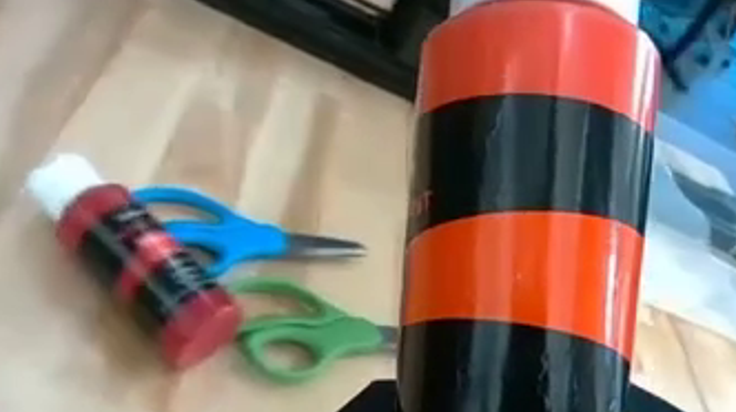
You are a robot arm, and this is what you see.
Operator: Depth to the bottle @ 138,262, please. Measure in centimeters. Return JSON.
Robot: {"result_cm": 27.3}
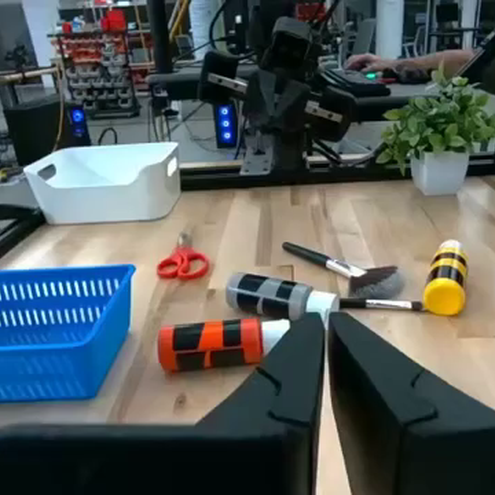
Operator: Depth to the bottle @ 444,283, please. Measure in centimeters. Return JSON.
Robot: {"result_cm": 37.8}
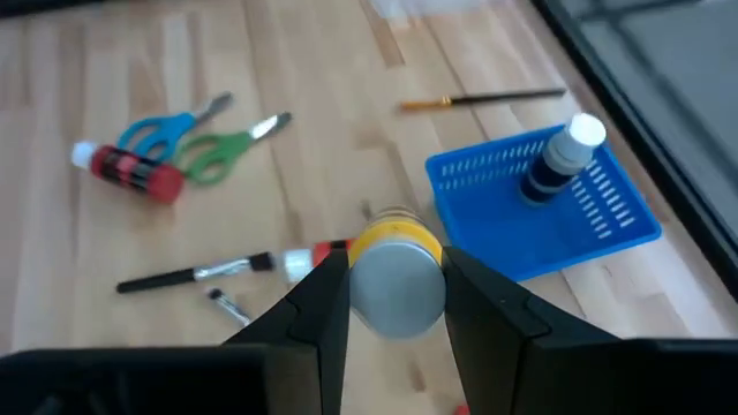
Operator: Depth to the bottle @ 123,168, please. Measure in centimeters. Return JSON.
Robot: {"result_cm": 32.8}
